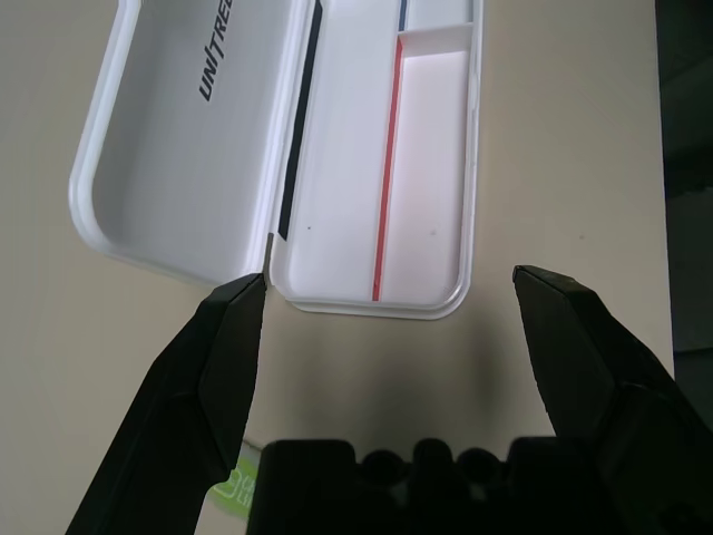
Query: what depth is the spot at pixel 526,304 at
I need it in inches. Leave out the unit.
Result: 4.4
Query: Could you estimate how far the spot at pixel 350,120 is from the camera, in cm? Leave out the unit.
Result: 21.1
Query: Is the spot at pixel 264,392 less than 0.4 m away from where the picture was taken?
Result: Yes.
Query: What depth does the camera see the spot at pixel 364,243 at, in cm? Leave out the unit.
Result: 19.2
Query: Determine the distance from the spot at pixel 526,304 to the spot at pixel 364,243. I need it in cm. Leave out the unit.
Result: 9.3
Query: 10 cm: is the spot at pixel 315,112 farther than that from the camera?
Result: Yes.
